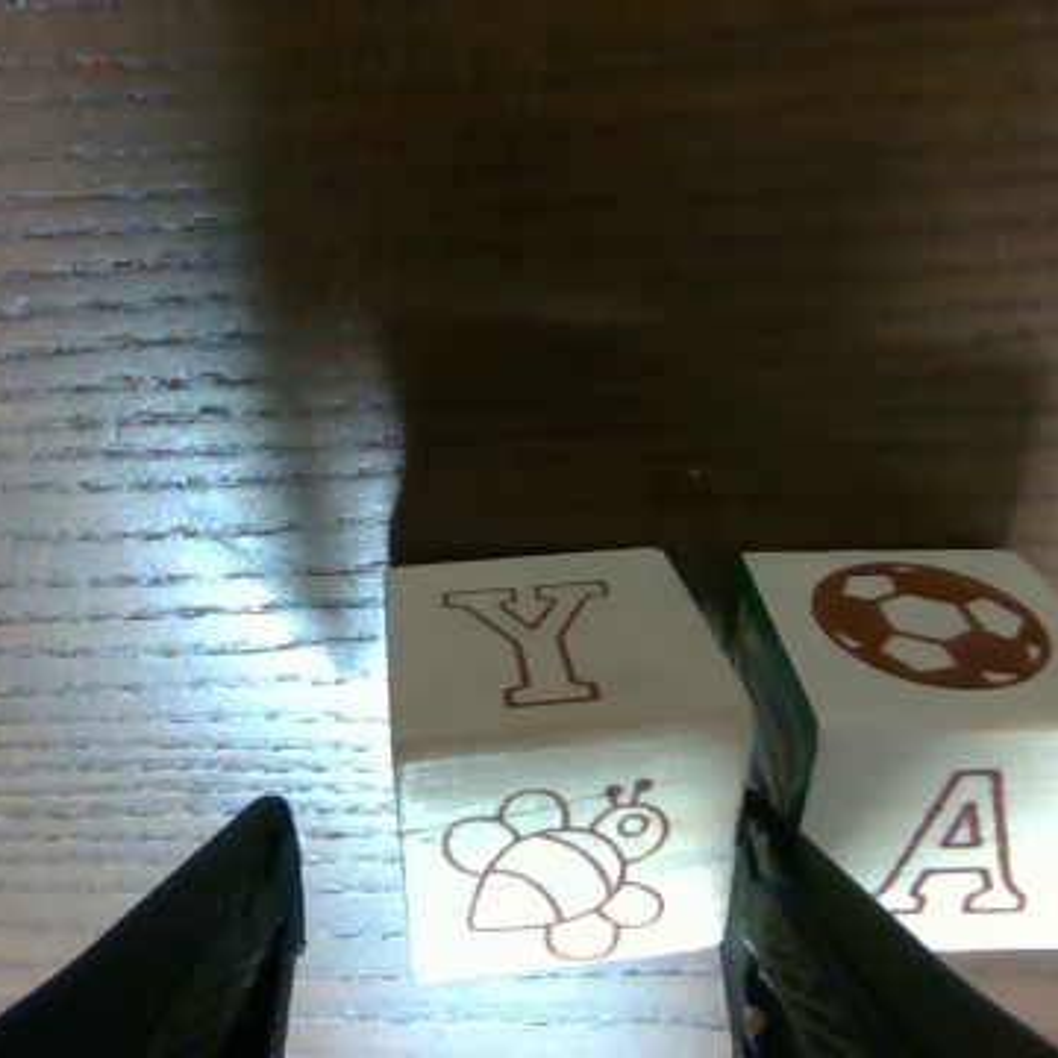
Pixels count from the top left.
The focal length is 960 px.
the block at <568, 700> grip opening: 0.029 meters
the block at <568, 700> range from camera: 0.082 meters
Distance (the bee at <548, 868>, the block at <568, 700>): 0.016 meters
